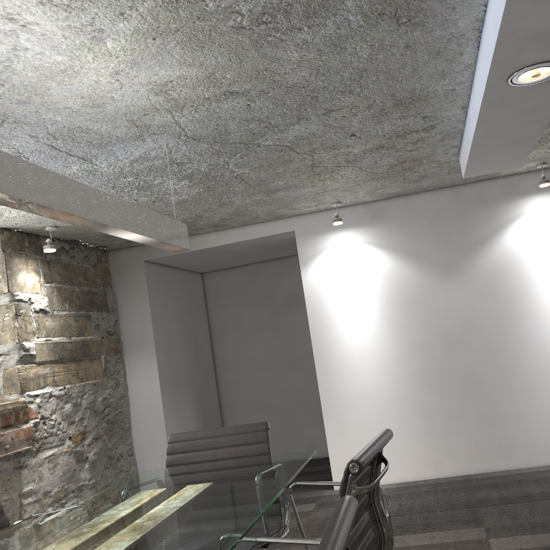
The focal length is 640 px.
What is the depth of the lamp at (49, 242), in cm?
415.4
